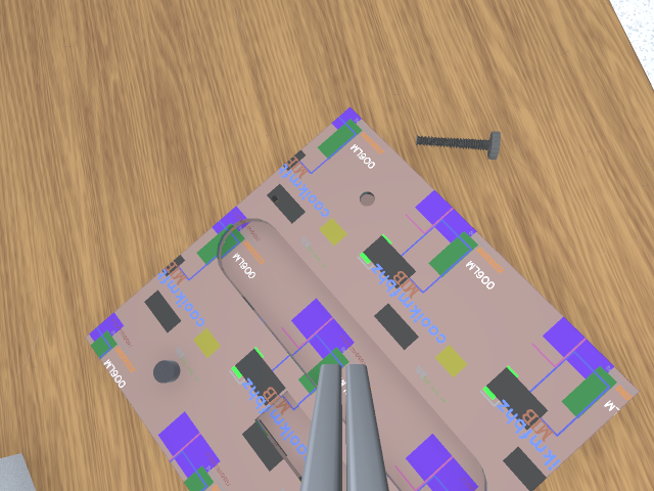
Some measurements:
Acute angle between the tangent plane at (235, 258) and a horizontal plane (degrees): 0
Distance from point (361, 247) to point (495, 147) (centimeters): 8.5
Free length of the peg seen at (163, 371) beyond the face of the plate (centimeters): 0.7
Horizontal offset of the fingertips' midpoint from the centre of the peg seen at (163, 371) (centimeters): 10.6
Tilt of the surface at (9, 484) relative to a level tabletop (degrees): 90
